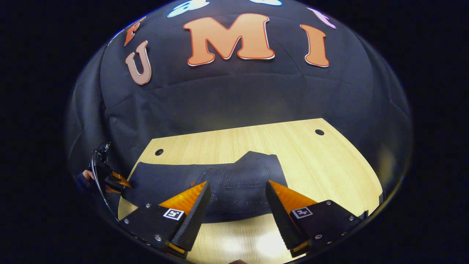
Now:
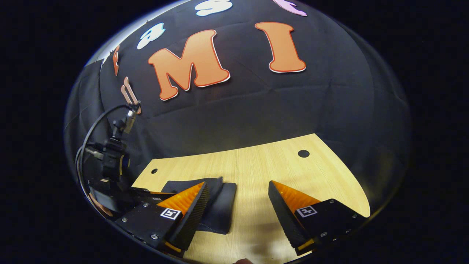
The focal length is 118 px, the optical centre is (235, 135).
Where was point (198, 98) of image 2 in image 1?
[236, 68]
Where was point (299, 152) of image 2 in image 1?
[316, 131]
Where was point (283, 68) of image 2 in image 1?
[314, 61]
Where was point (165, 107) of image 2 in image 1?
[188, 75]
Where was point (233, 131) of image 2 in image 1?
[261, 107]
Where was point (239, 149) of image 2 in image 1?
[261, 126]
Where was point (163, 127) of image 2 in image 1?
[179, 98]
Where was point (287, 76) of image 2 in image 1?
[315, 68]
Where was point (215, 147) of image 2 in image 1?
[237, 123]
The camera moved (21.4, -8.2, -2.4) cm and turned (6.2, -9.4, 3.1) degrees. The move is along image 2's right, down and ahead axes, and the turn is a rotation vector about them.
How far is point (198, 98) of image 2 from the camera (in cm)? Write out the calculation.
Match in image 1: (236, 68)
Lens distortion: too large to triangulate
Depth ≈ 45.4 cm
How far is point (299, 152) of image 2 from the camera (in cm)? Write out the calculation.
Match in image 1: (316, 131)
Lens distortion: too large to triangulate
Depth ≈ 46.5 cm
